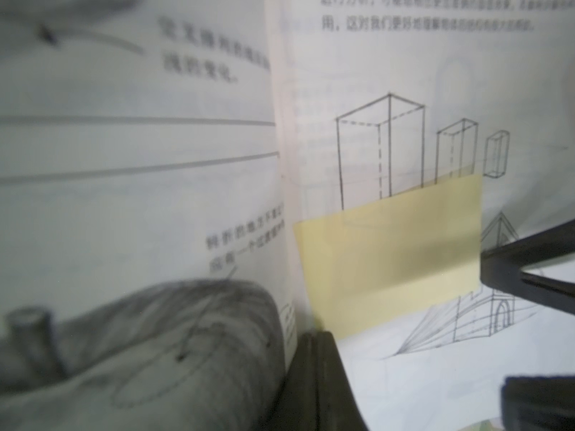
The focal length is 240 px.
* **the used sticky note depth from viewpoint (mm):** 98
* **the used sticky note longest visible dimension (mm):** 80
